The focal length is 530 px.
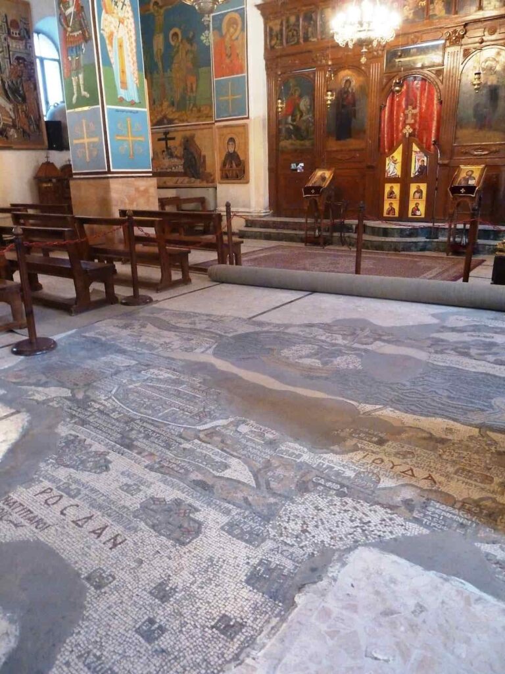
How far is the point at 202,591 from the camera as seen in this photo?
2.02 meters

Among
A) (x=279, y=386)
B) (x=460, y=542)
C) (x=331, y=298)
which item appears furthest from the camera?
(x=331, y=298)

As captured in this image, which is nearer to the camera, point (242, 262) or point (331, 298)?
point (331, 298)

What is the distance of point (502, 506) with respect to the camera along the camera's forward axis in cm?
248

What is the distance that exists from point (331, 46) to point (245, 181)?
3568mm

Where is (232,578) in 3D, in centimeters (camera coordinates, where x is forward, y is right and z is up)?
(208, -8, -95)

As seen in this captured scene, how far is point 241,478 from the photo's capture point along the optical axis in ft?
9.08

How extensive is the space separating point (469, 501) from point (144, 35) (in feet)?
51.8

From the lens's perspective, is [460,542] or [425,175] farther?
[425,175]

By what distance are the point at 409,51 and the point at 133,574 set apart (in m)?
11.7

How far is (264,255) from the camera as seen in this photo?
10.2 metres

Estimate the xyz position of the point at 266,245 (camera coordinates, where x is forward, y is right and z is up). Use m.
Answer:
(11.55, 0.31, 2.00)

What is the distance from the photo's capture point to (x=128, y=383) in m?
4.07

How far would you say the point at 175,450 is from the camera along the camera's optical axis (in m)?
3.06

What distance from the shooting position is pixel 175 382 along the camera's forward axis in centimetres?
407

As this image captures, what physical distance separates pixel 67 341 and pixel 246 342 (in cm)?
176

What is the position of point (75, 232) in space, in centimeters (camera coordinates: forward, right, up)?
(634, -212, 126)

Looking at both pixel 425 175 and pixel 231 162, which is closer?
pixel 425 175

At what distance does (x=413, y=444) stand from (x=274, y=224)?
33.0ft

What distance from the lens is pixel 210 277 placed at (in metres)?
7.77

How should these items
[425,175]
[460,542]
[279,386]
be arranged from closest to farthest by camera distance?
[460,542], [279,386], [425,175]

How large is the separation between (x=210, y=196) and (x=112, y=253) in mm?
7694

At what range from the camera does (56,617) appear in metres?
1.92
